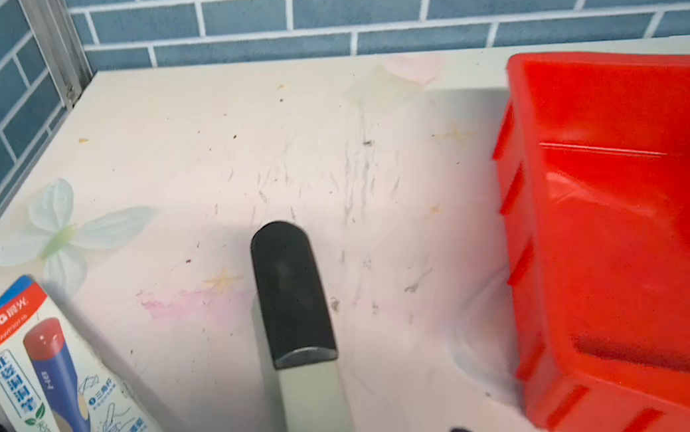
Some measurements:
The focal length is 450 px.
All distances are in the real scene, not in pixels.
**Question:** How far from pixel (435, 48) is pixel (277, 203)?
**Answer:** 25.3 cm

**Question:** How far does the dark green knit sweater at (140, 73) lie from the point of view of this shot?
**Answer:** I don't see the dark green knit sweater anywhere in the frame.

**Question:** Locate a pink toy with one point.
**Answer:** This photo doesn't show any pink toy.

